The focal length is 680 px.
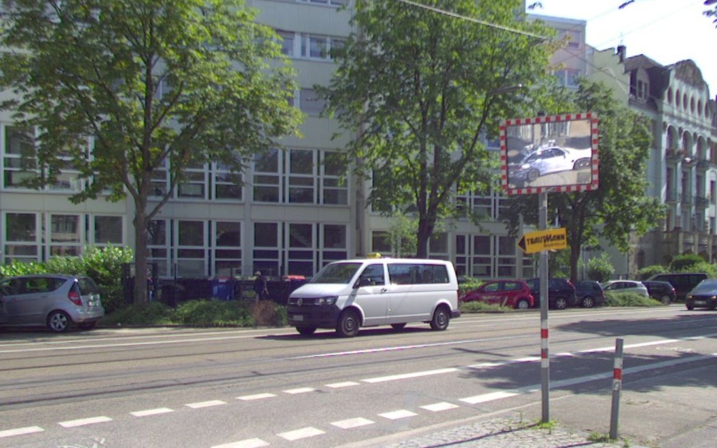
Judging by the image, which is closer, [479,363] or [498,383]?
[498,383]

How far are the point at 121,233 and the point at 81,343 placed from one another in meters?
14.9

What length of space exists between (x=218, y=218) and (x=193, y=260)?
239cm

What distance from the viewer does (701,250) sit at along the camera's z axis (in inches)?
2326

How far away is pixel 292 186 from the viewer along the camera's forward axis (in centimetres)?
3950

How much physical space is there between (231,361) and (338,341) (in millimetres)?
4438

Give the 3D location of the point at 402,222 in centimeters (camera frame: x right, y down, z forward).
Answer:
(240, -3, 3721)

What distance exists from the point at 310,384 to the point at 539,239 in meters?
41.8

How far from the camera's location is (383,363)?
1217cm

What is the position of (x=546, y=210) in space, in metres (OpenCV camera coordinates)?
(9.99, -0.67, 36.02)

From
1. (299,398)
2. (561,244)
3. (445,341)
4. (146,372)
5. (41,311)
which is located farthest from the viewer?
(561,244)

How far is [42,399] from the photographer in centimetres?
830

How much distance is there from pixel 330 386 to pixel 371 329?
7363 millimetres

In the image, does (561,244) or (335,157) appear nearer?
(335,157)

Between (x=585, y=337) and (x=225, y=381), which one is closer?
(x=225, y=381)

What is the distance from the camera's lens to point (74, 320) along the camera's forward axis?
1796 centimetres

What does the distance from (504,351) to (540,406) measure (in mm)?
5900

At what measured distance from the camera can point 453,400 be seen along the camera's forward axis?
8.59 meters

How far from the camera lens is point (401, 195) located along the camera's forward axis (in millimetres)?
34551

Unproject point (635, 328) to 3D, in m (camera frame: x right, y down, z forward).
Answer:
(9.13, 3.35, 22.02)

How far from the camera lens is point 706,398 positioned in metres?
8.74

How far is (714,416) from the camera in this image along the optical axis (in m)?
7.43

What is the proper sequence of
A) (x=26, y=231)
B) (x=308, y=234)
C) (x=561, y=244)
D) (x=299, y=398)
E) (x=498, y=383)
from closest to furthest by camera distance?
(x=299, y=398) → (x=498, y=383) → (x=26, y=231) → (x=308, y=234) → (x=561, y=244)
